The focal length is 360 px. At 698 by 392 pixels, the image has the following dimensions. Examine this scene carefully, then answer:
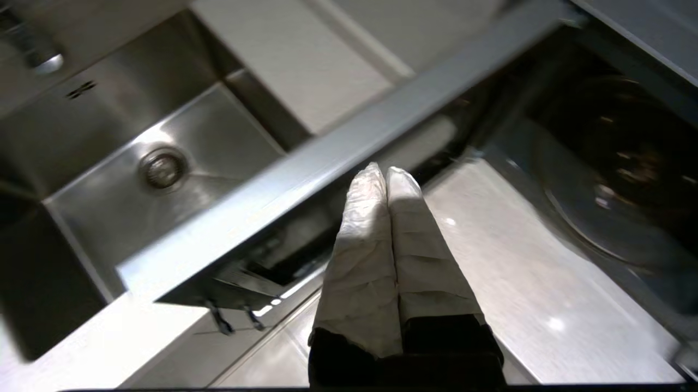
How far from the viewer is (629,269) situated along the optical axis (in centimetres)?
47.4

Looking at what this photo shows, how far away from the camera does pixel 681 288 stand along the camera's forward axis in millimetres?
451

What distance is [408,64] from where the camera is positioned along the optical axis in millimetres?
552

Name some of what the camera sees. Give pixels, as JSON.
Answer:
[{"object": "glass turntable", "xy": [610, 190]}, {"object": "steel sink", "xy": [153, 168]}]

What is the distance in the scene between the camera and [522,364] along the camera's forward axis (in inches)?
18.11

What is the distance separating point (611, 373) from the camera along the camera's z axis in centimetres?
44.6

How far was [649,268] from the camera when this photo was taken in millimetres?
469
